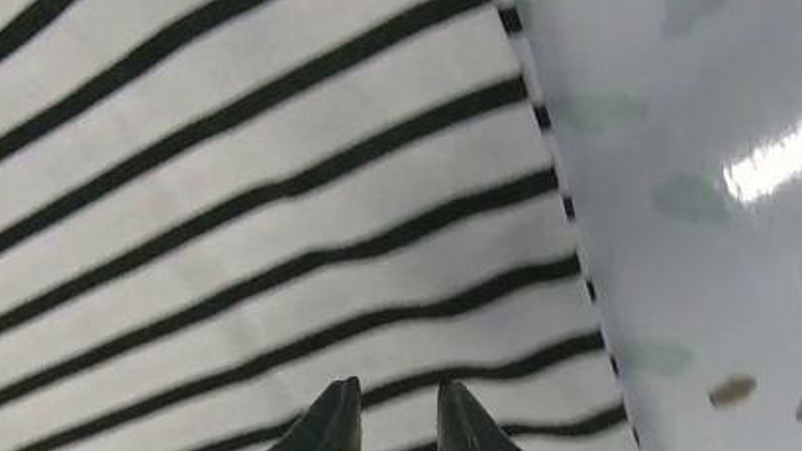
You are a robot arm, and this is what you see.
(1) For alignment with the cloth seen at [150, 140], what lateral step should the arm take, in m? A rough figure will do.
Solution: Around 0.06 m left.
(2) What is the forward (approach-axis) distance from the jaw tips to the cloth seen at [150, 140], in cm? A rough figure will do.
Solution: 6 cm from the fingertips.
